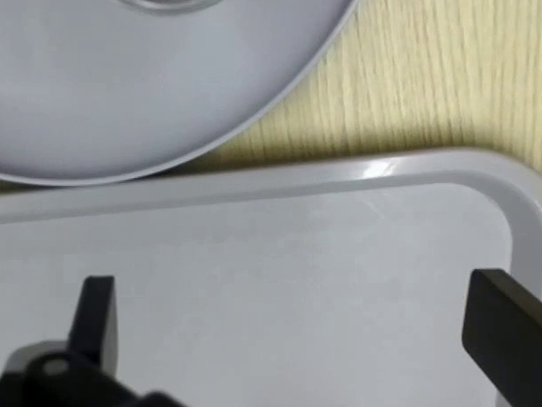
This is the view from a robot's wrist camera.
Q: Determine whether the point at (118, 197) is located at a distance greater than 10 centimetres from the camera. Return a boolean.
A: True
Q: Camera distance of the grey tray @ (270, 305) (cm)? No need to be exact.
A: 33 centimetres
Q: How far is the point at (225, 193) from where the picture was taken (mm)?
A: 291 millimetres
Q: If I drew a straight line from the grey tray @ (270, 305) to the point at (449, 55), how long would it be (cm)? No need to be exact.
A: 14 centimetres
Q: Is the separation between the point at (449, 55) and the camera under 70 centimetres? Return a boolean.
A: True
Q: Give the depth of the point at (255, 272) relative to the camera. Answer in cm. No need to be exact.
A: 32 centimetres
